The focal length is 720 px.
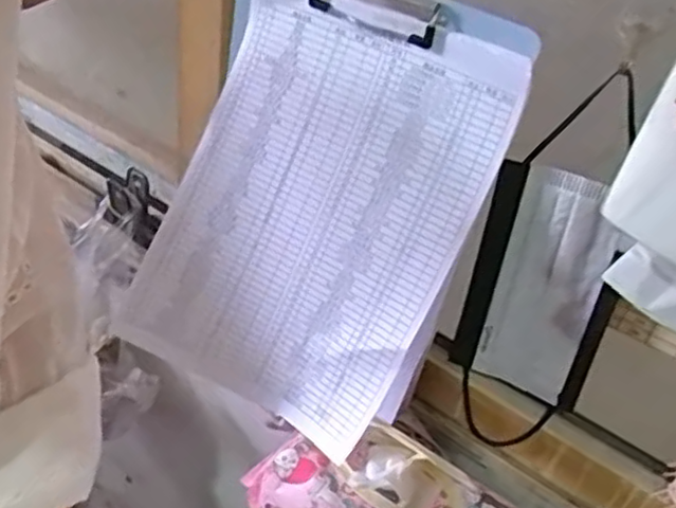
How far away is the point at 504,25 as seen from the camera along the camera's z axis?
1.462 feet

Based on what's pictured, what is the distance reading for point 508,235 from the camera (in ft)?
1.687

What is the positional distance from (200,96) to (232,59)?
0.220ft

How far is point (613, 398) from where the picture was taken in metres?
0.531

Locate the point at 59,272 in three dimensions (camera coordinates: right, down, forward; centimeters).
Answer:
(-14.2, 0.9, 35.6)

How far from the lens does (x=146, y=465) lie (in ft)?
2.990

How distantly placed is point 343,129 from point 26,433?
0.290 m

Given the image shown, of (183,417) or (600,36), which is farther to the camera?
(183,417)

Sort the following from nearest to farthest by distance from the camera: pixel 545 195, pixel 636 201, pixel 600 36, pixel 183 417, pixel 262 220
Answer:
1. pixel 636 201
2. pixel 600 36
3. pixel 545 195
4. pixel 262 220
5. pixel 183 417

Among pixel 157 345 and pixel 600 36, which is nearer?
pixel 600 36

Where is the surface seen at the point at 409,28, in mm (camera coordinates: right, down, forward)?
(46, -146, 471)

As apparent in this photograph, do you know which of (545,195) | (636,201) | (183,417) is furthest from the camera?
(183,417)

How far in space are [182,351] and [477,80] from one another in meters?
0.288

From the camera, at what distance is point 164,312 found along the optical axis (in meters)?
0.544

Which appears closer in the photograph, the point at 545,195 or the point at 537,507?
the point at 545,195

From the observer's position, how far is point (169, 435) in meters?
0.821

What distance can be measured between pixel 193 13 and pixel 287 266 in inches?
8.50

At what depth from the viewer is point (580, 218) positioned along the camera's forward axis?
47.4cm

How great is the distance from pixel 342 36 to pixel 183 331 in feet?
0.806

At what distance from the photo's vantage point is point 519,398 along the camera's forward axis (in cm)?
57.7

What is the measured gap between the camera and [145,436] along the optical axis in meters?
0.869

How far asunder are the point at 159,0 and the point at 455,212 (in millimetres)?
407

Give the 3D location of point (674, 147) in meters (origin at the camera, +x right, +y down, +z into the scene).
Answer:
(0.143, -0.045, 0.322)
